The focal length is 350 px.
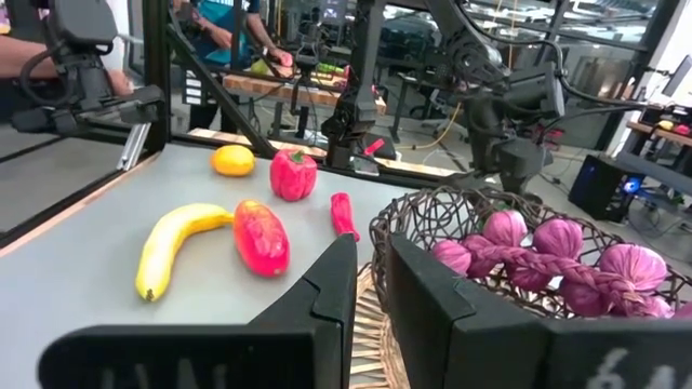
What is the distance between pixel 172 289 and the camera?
36.1 centimetres

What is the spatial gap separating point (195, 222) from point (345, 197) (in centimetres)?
22.4

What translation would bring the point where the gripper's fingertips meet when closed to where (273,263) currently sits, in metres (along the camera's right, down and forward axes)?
(-0.087, 0.059, 0.277)

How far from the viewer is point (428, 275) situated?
0.076 metres

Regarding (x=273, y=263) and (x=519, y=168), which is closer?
(x=273, y=263)

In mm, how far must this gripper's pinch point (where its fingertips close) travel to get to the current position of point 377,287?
213

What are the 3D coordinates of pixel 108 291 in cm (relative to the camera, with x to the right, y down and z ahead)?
(-23.1, 9.8, 34.4)

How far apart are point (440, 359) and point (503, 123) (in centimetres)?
50.1

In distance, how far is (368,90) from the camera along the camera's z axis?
0.656 m

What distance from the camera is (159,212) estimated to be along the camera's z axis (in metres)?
0.486

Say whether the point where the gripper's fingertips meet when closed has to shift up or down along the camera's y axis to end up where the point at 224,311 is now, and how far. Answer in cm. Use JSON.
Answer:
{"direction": "down", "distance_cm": 9.9}

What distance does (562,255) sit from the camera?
0.371 meters

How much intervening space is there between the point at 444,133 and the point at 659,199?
85.06 inches

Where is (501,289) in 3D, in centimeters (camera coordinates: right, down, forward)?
(19.4, 11.9, 43.0)

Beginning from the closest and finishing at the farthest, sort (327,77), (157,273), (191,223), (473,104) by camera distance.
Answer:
1. (157,273)
2. (191,223)
3. (473,104)
4. (327,77)

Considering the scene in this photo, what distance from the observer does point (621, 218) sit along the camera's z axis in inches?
121.41

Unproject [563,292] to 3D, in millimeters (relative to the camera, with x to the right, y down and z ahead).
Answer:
(242, 110, 384)

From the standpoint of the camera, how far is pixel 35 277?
344mm

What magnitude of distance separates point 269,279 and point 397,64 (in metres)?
4.393

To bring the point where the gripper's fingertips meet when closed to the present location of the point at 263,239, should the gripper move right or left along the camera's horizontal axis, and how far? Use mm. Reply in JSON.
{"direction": "left", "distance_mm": 99}

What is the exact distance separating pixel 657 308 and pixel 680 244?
346.9 centimetres

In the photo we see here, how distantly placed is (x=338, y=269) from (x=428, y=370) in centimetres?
2.7

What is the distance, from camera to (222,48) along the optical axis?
1.769 meters

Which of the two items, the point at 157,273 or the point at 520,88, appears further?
the point at 520,88

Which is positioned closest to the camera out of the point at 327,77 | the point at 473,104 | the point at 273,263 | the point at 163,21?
the point at 273,263

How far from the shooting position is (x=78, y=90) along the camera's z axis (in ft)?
1.466
